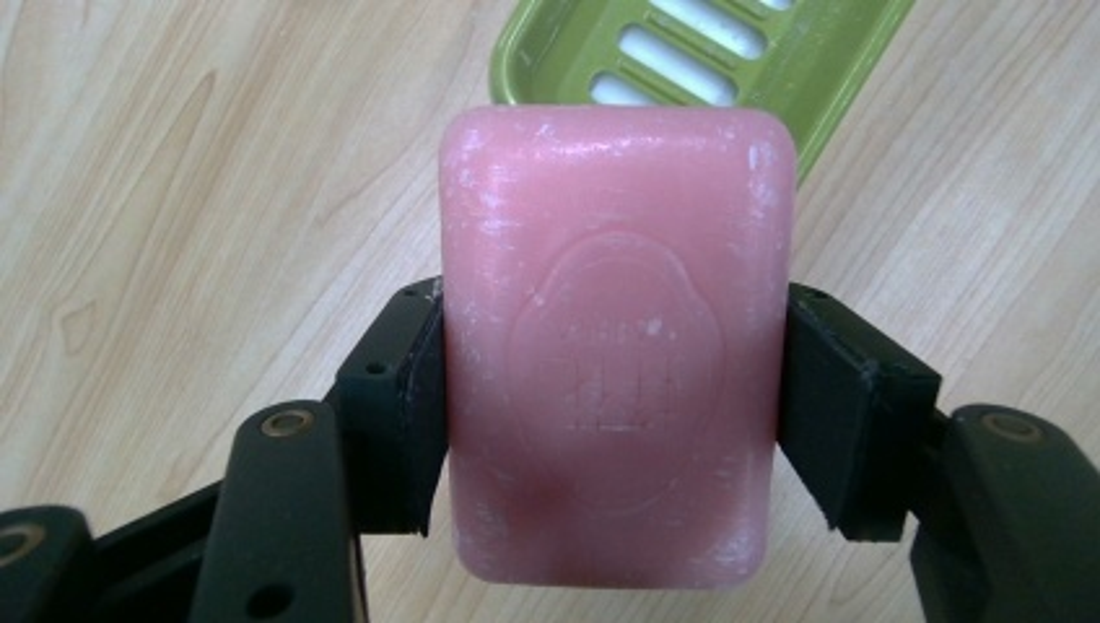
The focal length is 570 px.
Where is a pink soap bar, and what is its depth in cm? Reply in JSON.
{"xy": [616, 206], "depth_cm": 7.2}
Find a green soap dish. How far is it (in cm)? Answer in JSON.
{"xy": [777, 58], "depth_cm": 16.9}
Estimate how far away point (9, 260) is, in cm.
19.8
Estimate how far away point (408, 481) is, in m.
0.07
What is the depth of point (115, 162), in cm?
19.4
